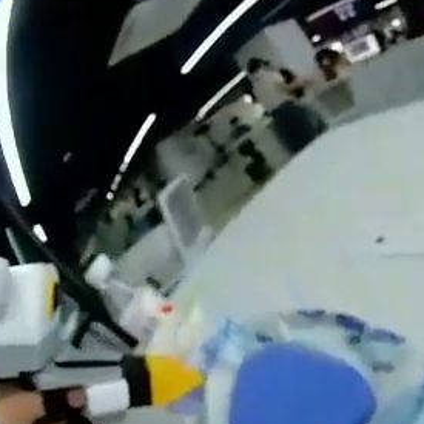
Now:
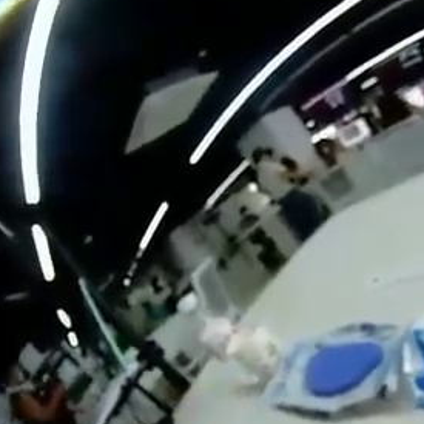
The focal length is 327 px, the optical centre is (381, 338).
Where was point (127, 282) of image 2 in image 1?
[110, 196]
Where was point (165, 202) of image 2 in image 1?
[153, 114]
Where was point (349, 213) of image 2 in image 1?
[342, 133]
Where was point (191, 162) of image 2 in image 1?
[183, 72]
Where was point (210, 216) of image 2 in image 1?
[201, 127]
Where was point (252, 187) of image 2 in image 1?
[246, 98]
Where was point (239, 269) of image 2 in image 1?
[226, 180]
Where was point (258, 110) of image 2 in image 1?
[257, 22]
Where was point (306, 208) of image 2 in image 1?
[299, 122]
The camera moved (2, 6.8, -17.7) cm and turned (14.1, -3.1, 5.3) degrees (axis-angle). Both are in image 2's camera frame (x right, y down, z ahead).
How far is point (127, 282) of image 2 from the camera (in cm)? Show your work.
Same point in image 1: (110, 196)
Lens distortion: too large to triangulate
Depth ~ 374.5 cm
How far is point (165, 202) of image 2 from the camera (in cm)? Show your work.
Same point in image 1: (153, 114)
Lens distortion: too large to triangulate
Depth ~ 374.0 cm
